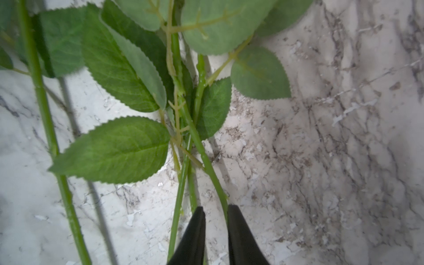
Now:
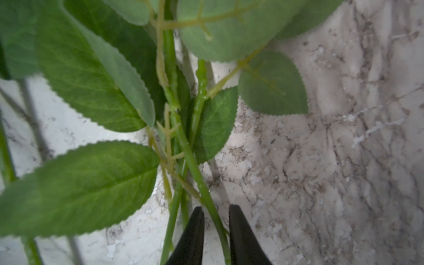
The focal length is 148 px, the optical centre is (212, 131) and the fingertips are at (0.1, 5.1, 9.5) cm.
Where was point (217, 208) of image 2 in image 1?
[218, 178]
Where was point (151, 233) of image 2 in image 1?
[163, 203]
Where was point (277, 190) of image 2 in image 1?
[269, 164]
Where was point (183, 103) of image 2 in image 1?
[187, 90]
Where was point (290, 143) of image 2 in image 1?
[278, 123]
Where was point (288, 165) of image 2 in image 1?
[277, 143]
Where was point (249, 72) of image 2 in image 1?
[239, 64]
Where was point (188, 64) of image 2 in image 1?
[190, 60]
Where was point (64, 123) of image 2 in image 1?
[93, 111]
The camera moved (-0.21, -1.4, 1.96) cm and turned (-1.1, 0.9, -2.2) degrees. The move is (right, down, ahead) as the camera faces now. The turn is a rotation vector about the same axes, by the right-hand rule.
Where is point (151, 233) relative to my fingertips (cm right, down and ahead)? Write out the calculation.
Match in image 1: (163, 203)
Lens distortion: small
With the camera's turn undone = (163, 203) rotated by (1.1, -0.9, 2.2) degrees = (158, 198)
Disparity in y = 198 − 233 = -35 px
Pixels from centre = 198 − 131 = 67 px
Depth = (focal length × move down − pixels from centre × move ahead) ÷ disparity = (148 × (-1.4) − 67 × 1.96) ÷ (-35) = (-207.2 − 131.32) ÷ (-35) = -338.52 ÷ (-35) = 9.7 cm
Right of the camera ≈ -4.0 cm
Down from the camera ≈ 6.2 cm
Offset = (right, down, depth) − fingertips = (-4.0, 6.2, 9.7) − (0.1, 5.1, 9.5) = (-4.1, 1.1, 0.2) cm
Between the fingers? maybe
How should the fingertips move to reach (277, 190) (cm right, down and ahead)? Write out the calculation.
Match in image 1: (269, 164)
Lens distortion: small
With the camera's turn undone = (269, 164) rotated by (1.1, -0.9, 2.2) degrees = (265, 163)
Disparity in y = 163 − 190 = -27 px
Pixels from centre = 163 − 131 = 32 px
Depth = (focal length × move down − pixels from centre × move ahead) ÷ disparity = (148 × (-1.4) − 32 × 1.96) ÷ (-27) = (-207.2 − 62.72) ÷ (-27) = -269.92 ÷ (-27) = 10.0 cm
Right of the camera ≈ 4.3 cm
Down from the camera ≈ 3.7 cm
Offset = (right, down, depth) − fingertips = (4.3, 3.7, 10.0) − (0.1, 5.1, 9.5) = (4.2, -1.4, 0.5) cm
Between the fingers? maybe
